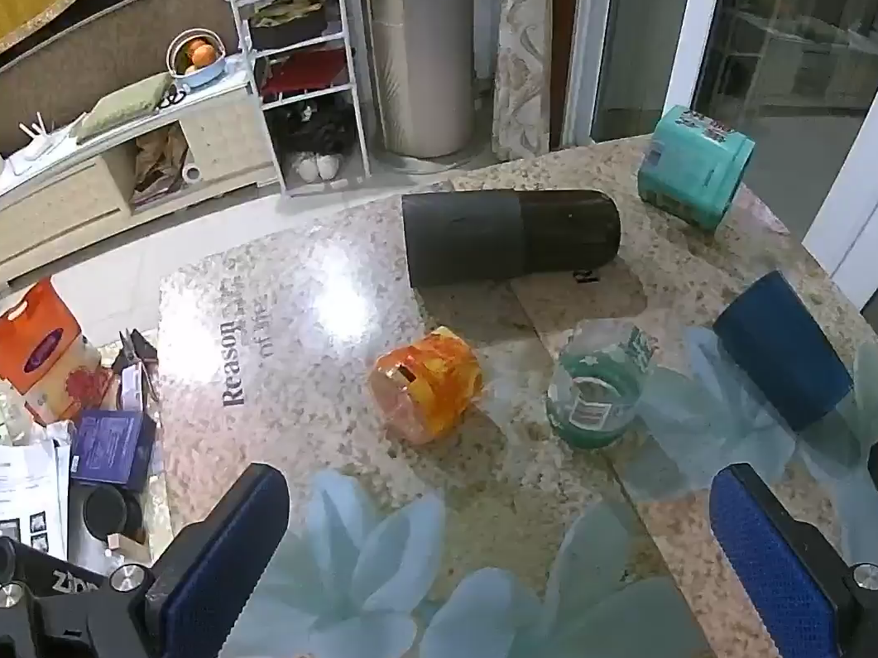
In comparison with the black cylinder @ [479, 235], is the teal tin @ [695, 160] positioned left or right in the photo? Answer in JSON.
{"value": "right"}
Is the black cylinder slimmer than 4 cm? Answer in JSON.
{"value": false}
